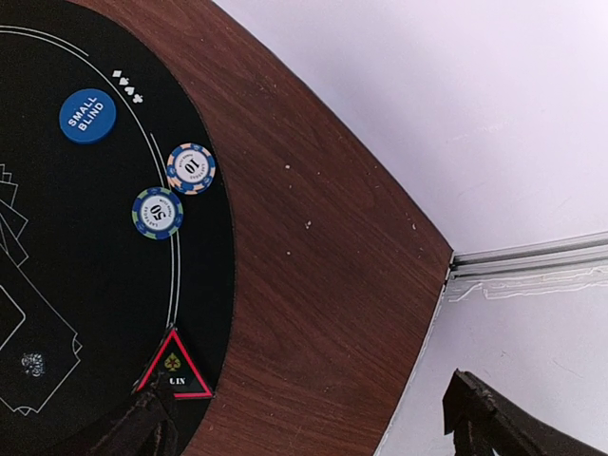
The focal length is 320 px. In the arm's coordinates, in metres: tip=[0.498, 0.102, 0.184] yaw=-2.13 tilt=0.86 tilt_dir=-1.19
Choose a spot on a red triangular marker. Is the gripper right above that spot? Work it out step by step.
Red triangular marker: pixel (172, 360)
Going straight down, the gripper lands at: (191, 341)
Offset right in the picture ≈ -0.018 m
Offset up in the picture ≈ -0.013 m
Picture right, in the arm's axes = (cos(yaw), sin(yaw)) = (cos(-2.13), sin(-2.13)) = (-0.531, -0.848)
Picture up, in the arm's axes = (-sin(yaw), cos(yaw)) = (0.848, -0.531)
Move = offset right × picture right + offset up × picture up = -0.018 × (-0.531, -0.848) + (-0.013) × (0.848, -0.531) = (-0.001, 0.022) m
Goal = tip + move = (0.498, 0.102) + (-0.001, 0.022) = (0.497, 0.124) m
Distance to move = √((-0.001)² + 0.022²) = 0.022 m
Lined up (within 0.02 m)? 0.022 ≥ 0.02, so no
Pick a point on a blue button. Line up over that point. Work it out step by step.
Blue button: pixel (87, 116)
Going straight down, the gripper lands at: (191, 341)
Offset right in the picture ≈ -0.104 m
Offset up in the picture ≈ 0.166 m
Picture right, in the arm's axes = (cos(yaw), sin(yaw)) = (cos(-2.13), sin(-2.13)) = (-0.531, -0.848)
Picture up, in the arm's axes = (-sin(yaw), cos(yaw)) = (0.848, -0.531)
Move = offset right × picture right + offset up × picture up = -0.104 × (-0.531, -0.848) + 0.166 × (0.848, -0.531) = (0.196, 0.000) m
Goal = tip + move = (0.498, 0.102) + (0.196, 0.000) = (0.694, 0.102) m
Distance to move = √(0.196² + 0.000²) = 0.196 m
Lined up to begin with (within 0.02 m)? 0.196 ≥ 0.02, so no
